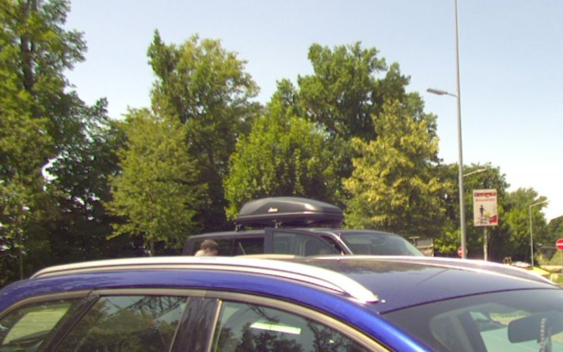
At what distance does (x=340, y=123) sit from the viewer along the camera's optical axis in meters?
76.8

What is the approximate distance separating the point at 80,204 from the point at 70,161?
13.5 feet

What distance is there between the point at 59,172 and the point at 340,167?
3486 cm

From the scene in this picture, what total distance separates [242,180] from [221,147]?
1557cm

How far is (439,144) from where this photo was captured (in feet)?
79.0

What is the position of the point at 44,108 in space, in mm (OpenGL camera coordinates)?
(-12227, 3266, -37738)

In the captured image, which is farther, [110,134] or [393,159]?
[110,134]

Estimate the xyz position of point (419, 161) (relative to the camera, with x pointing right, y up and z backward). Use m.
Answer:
(5.22, 0.51, -25.11)

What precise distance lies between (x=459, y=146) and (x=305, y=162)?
10595 mm

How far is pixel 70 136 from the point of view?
42.0 metres

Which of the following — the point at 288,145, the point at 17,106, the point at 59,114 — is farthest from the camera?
the point at 59,114

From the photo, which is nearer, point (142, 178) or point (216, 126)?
point (142, 178)

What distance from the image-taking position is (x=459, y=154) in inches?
1055

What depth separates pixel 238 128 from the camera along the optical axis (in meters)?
52.2

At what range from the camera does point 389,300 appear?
2.43 m

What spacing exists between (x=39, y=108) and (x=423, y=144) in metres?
22.5

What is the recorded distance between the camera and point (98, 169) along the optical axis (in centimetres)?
4044

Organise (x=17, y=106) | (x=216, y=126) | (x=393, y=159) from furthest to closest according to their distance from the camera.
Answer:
(x=216, y=126), (x=17, y=106), (x=393, y=159)

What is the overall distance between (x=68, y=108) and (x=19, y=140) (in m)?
12.0

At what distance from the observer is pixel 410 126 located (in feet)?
82.6

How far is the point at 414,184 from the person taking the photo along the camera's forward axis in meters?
23.3

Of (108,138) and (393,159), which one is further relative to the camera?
(108,138)

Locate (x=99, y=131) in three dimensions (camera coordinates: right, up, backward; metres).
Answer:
(-11.37, 2.63, -45.19)
